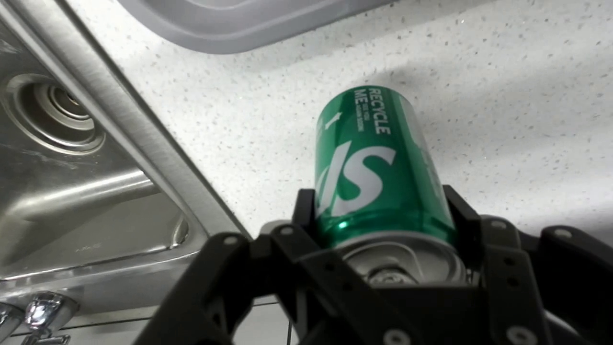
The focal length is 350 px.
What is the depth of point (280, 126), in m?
0.255
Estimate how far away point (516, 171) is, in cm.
27.2
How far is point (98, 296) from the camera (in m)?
0.449
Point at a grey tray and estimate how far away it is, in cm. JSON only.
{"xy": [218, 27], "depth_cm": 19.6}
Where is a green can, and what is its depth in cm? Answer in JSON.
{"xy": [380, 202], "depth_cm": 12.9}
